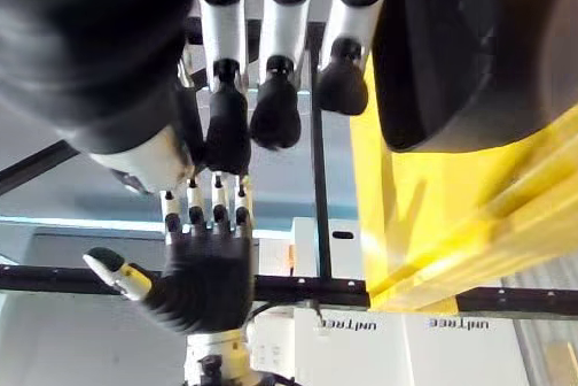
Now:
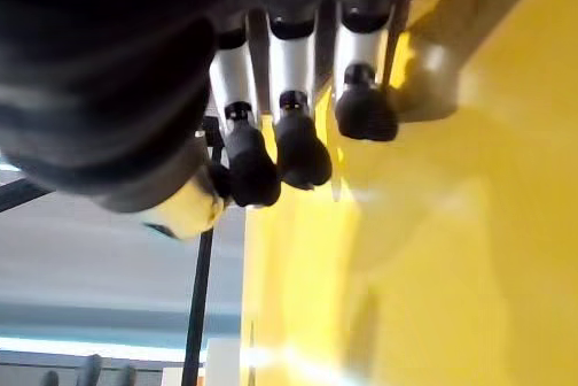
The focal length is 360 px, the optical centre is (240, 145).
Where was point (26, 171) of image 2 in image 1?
on the gripper
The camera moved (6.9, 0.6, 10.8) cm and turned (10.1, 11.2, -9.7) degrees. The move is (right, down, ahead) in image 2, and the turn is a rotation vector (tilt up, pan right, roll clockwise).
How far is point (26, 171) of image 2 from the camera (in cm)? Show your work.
Match in image 1: it moves with the camera, so can't triangulate
Depth ~ 7.9 cm
